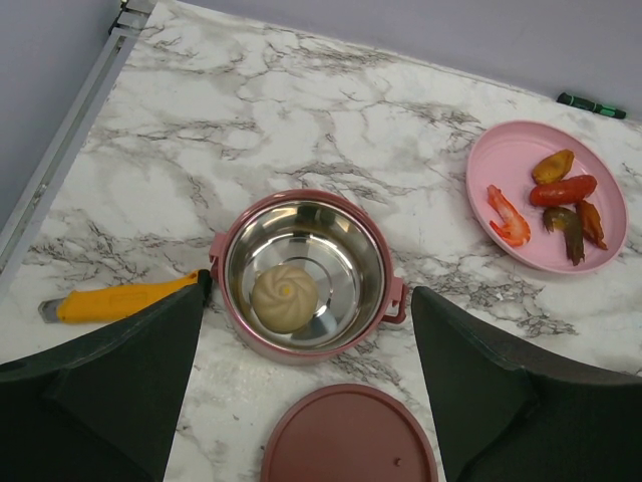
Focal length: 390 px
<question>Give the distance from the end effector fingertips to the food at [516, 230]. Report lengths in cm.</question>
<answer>35.9cm</answer>
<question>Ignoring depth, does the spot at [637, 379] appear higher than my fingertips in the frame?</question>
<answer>No</answer>
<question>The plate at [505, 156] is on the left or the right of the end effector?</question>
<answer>Right</answer>
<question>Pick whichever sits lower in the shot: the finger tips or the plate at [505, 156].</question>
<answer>The finger tips</answer>
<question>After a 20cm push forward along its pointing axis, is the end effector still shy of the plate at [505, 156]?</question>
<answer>Yes</answer>
